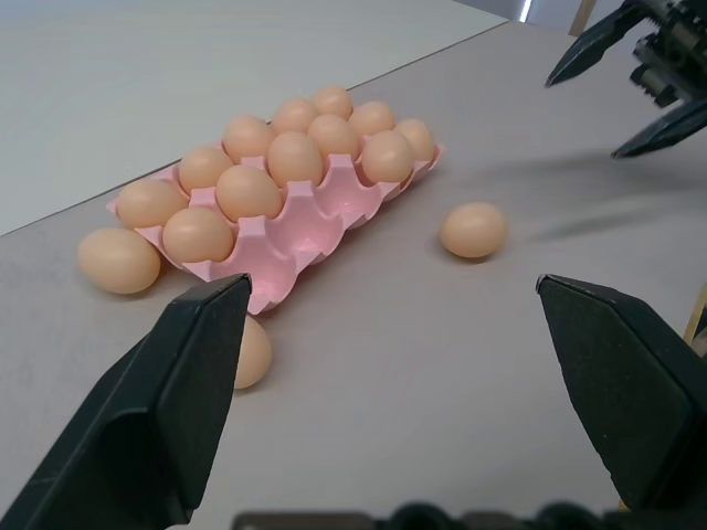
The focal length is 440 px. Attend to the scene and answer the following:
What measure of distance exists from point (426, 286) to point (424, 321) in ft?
0.096

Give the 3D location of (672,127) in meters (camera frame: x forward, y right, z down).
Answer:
(0.259, 0.192, -0.084)

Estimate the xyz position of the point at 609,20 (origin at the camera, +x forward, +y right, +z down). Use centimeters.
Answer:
(28.7, 17.1, -16.6)

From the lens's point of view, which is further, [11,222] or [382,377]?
[11,222]

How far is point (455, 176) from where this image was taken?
1.236ft

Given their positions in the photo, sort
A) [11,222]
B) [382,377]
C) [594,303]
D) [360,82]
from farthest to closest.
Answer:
[360,82] > [11,222] > [382,377] > [594,303]

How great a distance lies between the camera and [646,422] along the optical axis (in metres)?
0.067

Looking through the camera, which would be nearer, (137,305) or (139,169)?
(137,305)

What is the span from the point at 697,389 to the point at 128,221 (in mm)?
274

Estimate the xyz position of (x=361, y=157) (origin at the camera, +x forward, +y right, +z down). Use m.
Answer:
(0.314, 0.006, -0.079)

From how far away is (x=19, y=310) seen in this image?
0.245 metres

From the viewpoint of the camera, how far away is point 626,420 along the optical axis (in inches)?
2.83

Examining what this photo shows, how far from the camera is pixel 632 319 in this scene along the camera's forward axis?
0.073 meters

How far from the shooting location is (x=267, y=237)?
0.263 metres

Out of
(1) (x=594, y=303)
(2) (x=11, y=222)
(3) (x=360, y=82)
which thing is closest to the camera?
(1) (x=594, y=303)

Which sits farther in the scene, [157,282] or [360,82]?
[360,82]

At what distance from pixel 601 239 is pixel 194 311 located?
1.078 ft

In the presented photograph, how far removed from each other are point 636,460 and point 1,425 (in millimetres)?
251

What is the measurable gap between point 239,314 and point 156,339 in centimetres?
2.7

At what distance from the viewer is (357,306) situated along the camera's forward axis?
268 millimetres

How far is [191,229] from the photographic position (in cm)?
24.7

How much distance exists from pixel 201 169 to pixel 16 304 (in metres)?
0.134

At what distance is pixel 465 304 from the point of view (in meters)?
0.274
